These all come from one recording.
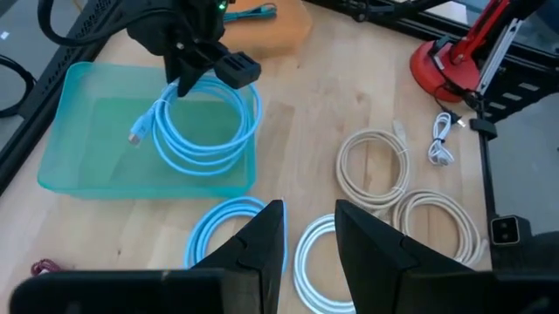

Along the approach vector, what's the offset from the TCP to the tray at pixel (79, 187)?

Approx. 25.2 cm.

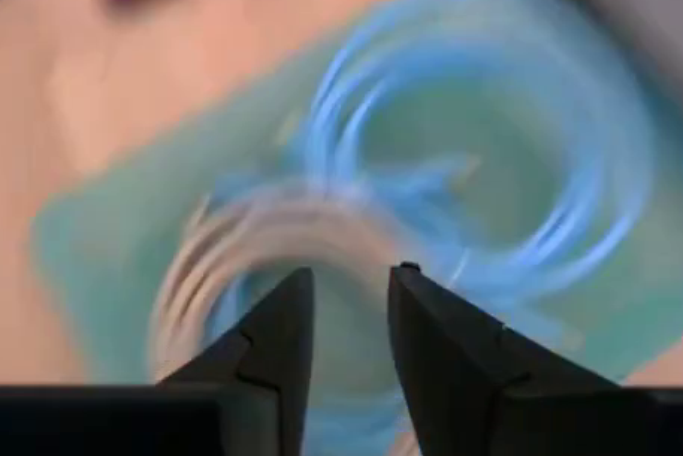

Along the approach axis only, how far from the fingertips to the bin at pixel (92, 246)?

The bin at pixel (92, 246) is 15.2 cm ahead.

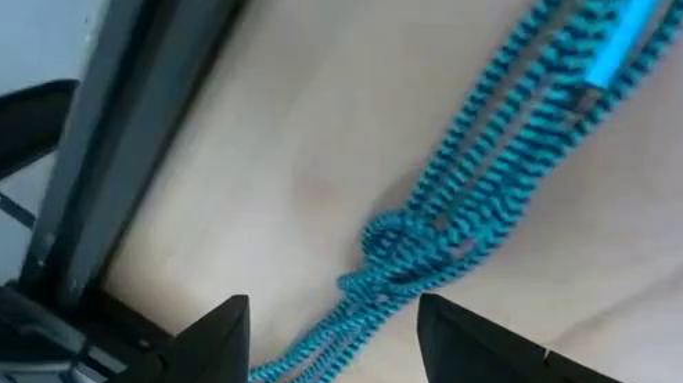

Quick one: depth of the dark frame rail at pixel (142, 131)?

It's 10.8 cm away.

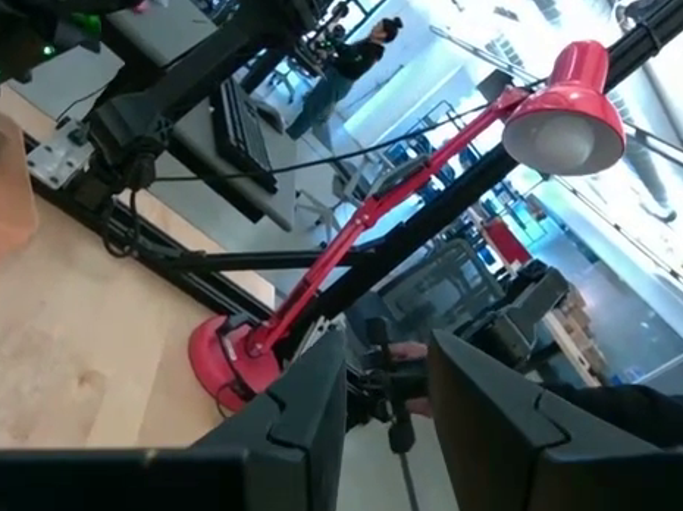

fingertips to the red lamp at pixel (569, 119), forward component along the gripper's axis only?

I'd say 39.2 cm.

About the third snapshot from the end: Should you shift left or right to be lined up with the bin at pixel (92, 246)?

Left.

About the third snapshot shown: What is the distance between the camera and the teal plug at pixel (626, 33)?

7.3 cm from the camera.

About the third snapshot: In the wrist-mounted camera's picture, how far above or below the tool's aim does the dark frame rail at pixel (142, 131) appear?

4.1 cm up in the tool frame.

